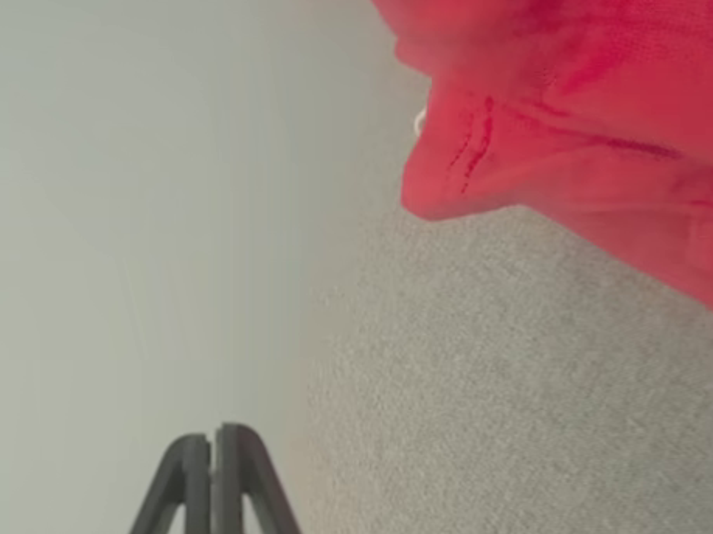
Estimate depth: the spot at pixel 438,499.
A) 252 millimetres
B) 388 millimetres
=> A
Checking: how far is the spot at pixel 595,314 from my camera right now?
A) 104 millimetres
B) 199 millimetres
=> B
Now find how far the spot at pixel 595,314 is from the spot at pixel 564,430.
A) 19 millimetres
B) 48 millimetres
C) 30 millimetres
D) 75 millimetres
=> C
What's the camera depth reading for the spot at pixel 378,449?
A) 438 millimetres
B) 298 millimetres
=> B
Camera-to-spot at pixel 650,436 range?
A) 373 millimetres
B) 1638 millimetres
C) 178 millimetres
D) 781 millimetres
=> C
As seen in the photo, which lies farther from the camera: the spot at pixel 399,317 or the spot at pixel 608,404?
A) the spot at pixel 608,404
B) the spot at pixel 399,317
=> B
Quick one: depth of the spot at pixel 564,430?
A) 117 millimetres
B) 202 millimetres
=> B
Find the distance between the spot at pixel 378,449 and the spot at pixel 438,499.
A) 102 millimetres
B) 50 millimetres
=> B
